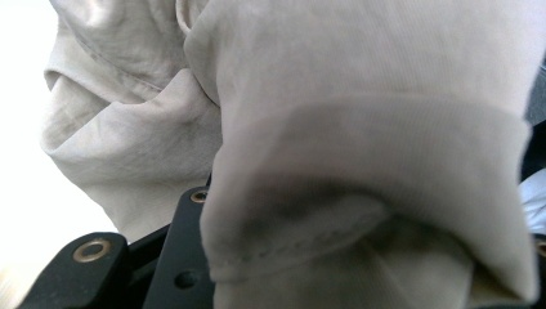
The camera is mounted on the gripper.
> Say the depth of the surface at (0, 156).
Estimated at 17.6 cm.
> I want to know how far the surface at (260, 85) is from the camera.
6.9 cm from the camera.
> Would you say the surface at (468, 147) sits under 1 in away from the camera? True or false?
false
